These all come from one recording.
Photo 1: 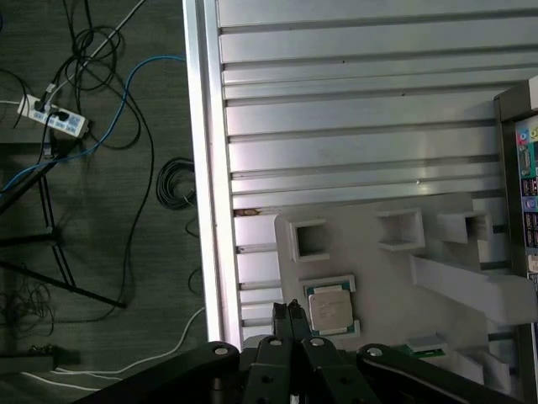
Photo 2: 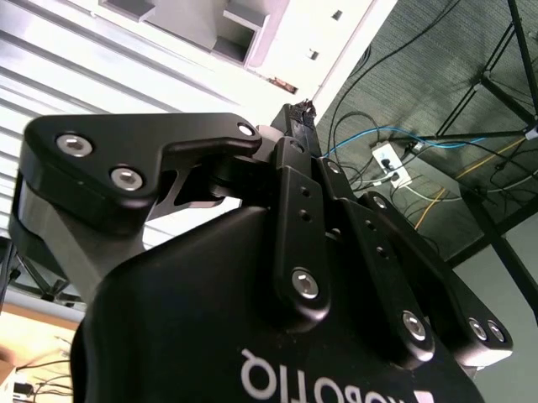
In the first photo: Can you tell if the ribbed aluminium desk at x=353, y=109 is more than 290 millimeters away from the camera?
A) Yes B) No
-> A
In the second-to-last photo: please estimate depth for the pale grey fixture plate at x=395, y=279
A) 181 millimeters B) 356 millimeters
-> B
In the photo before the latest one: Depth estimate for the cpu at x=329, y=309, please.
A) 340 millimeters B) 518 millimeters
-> A
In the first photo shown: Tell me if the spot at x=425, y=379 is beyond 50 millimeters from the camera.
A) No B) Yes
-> B
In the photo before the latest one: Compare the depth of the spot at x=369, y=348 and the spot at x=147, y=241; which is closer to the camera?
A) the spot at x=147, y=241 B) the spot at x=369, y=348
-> B
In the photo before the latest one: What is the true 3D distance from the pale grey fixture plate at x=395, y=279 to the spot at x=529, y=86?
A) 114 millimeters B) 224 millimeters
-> B
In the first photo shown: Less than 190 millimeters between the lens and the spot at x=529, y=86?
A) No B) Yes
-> A
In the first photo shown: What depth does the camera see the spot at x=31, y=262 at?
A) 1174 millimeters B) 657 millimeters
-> A
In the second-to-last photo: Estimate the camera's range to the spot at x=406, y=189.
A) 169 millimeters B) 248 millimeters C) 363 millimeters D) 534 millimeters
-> C
